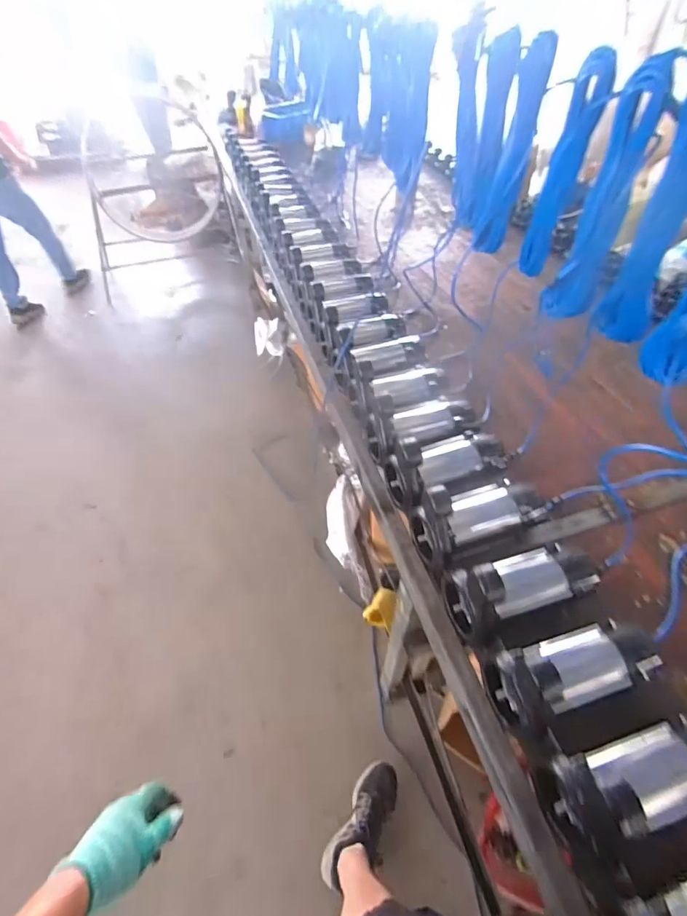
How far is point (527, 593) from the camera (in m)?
0.650
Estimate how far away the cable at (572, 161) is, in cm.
76.3
